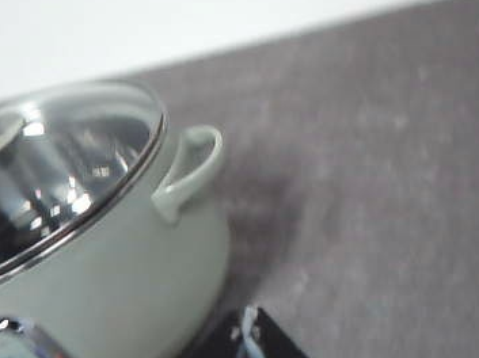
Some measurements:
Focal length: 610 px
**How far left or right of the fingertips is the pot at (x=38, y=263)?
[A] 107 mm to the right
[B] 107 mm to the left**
B

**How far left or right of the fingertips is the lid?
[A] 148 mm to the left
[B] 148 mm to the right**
A

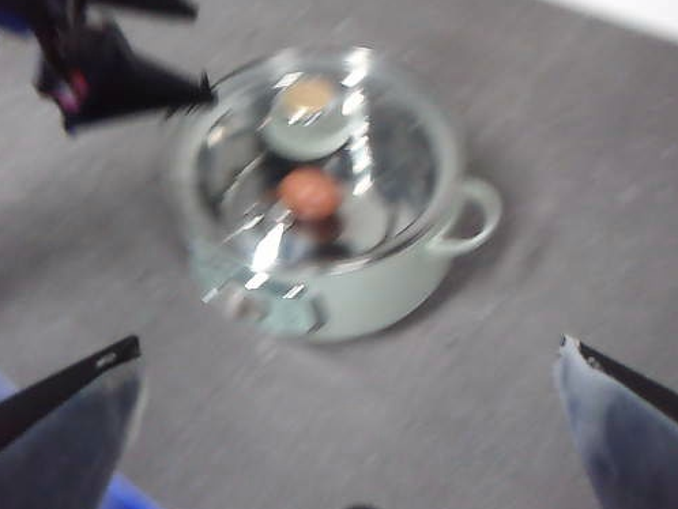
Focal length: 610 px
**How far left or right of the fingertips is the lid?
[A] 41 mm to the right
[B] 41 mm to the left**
B

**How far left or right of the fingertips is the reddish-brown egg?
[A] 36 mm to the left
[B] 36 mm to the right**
A

